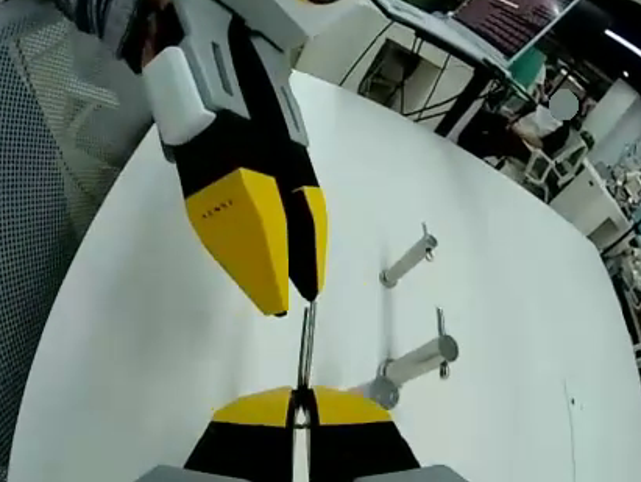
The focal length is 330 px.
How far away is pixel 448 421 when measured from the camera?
0.772 ft

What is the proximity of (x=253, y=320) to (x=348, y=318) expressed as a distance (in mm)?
77

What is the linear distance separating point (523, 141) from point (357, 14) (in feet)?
4.760

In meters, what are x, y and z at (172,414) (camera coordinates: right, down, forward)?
(-0.084, 0.102, 0.159)

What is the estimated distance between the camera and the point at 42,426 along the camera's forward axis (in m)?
0.114

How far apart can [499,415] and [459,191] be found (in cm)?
33.0

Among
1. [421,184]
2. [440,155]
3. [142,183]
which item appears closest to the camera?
[142,183]

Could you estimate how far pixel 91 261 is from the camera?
0.614ft

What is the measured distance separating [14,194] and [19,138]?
40 millimetres

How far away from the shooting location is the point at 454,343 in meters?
0.196

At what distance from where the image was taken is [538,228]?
1.890ft

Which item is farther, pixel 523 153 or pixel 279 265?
pixel 523 153

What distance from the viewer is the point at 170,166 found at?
265mm

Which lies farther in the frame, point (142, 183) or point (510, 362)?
point (510, 362)

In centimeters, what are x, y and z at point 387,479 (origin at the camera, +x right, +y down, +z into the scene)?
(1.5, 4.8, 5.3)

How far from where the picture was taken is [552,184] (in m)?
2.944

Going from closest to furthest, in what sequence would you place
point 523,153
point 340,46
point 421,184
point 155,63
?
point 155,63 < point 421,184 < point 340,46 < point 523,153

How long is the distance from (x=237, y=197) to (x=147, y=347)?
0.138 m

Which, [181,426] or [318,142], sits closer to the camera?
[181,426]

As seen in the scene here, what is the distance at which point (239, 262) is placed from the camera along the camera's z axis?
0.339 ft

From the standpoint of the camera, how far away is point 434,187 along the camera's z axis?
0.443 metres

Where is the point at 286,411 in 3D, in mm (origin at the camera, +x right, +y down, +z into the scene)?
(-9, 52, 91)

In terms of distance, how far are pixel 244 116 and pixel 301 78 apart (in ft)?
1.410
